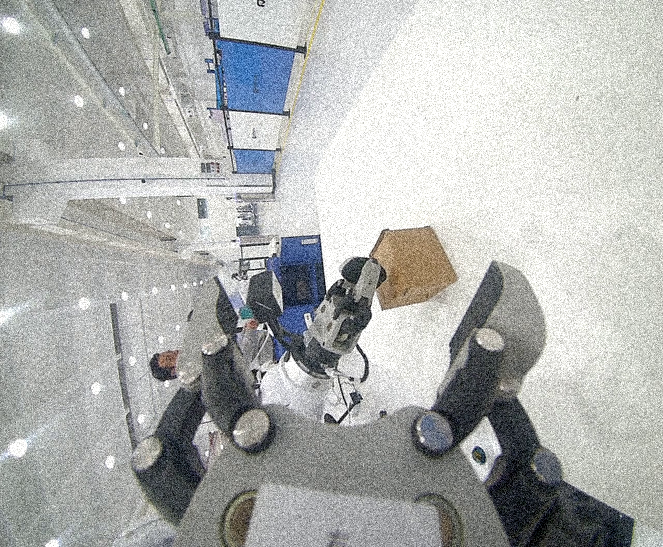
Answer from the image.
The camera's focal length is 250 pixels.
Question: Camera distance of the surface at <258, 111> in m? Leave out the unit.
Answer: 4.10

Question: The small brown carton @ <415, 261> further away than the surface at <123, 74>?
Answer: No

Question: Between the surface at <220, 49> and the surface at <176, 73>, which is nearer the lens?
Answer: surface at <220, 49>

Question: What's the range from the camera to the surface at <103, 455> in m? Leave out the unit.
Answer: 3.25

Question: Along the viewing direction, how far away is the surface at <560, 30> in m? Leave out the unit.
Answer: 0.19

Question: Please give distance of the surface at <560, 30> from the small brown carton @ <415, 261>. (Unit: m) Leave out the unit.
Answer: 0.26

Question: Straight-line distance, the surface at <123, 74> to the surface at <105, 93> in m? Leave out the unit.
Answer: 0.57

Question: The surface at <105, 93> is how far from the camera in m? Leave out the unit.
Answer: 3.56

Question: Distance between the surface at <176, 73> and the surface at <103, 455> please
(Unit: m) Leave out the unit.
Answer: 6.68

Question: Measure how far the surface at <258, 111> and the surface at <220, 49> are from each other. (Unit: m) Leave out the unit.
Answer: 1.07

